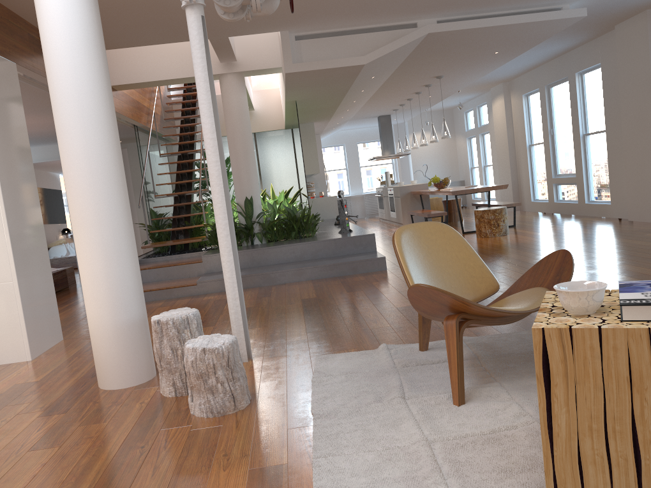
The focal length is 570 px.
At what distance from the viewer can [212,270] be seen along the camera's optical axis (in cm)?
675

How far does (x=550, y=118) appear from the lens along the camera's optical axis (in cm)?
1031

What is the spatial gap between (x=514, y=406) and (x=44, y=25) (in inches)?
119

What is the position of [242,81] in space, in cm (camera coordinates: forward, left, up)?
(728, 106, 209)

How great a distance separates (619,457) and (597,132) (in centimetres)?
840

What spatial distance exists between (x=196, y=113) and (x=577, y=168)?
6693 millimetres

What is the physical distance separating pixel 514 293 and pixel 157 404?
74.9 inches

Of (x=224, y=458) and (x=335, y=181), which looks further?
(x=335, y=181)

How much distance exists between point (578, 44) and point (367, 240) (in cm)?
498

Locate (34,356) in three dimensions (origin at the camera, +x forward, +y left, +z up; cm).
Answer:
(420, 216, -83)

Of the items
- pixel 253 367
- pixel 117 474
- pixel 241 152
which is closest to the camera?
pixel 117 474

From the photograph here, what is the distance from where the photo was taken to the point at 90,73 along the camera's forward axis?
309 cm

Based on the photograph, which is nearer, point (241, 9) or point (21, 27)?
point (241, 9)

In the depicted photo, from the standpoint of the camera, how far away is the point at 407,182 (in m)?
16.2

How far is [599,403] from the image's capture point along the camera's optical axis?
1.57 meters

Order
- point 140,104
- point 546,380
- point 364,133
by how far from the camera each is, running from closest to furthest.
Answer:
point 546,380
point 140,104
point 364,133

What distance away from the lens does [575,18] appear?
20.9ft

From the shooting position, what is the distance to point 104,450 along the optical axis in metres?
2.41

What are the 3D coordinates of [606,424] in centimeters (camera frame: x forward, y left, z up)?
(160, -79, -51)

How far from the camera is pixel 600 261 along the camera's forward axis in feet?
17.2

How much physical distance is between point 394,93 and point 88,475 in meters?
9.10

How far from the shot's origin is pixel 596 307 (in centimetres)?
168

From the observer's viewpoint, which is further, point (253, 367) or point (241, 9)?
point (241, 9)
